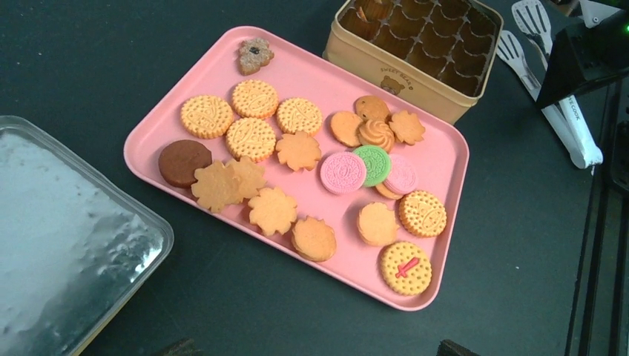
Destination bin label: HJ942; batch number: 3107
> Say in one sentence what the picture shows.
The picture shows assorted cookies on a pink tray on a dark table, with an open tan box and another tray nearby.
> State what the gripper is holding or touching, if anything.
Nothing that can be seen.
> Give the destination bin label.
HJ942
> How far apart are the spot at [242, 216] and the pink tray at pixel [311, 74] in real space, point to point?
~7.4 inches
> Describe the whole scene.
A pink tray holding an assortment of cookies, including round, flower-shaped, pink and green ones, sits on a dark table. Behind it is an open tan box with a divided insert and a bear picture on its side, and to the left is a clear or silvery tray. White slotted utensils and a black object are at the upper right.
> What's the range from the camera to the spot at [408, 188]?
~12.6 inches
